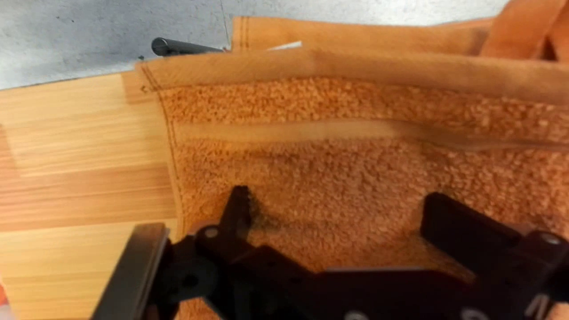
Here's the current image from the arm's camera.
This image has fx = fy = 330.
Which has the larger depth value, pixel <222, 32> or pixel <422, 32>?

pixel <222, 32>

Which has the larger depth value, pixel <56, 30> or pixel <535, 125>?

pixel <56, 30>

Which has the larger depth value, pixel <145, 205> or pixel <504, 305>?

pixel <145, 205>

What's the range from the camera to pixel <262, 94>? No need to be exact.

5 in

